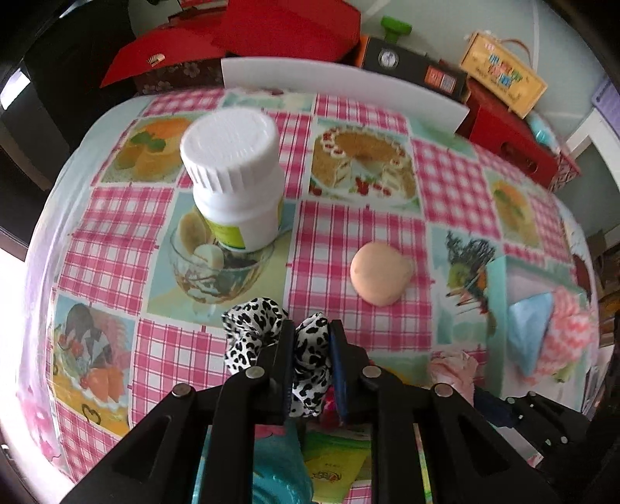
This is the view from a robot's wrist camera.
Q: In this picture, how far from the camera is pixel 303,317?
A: ~17.4 cm.
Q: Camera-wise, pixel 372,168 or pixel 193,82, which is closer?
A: Pixel 372,168.
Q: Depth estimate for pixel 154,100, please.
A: ~23.6 cm.
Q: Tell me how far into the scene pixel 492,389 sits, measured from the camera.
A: ~15.8 cm.
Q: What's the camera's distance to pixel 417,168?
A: ~23.5 cm.
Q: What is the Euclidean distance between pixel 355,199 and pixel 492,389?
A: ~23.5 cm.
